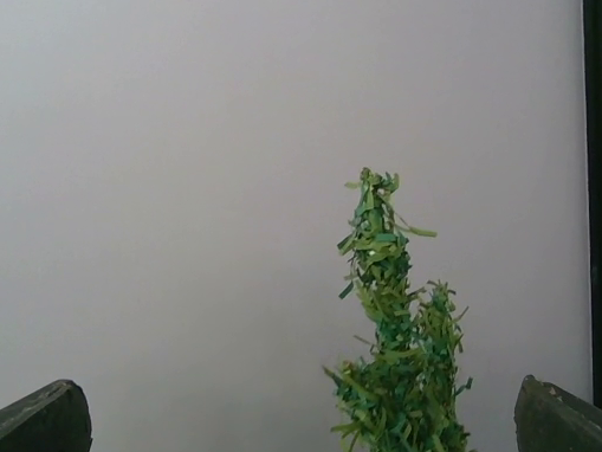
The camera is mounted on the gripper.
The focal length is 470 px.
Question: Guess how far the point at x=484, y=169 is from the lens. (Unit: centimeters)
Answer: ~45.0 cm.

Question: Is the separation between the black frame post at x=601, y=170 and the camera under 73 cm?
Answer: Yes.

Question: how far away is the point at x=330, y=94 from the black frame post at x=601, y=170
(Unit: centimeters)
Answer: ~43.9 cm.

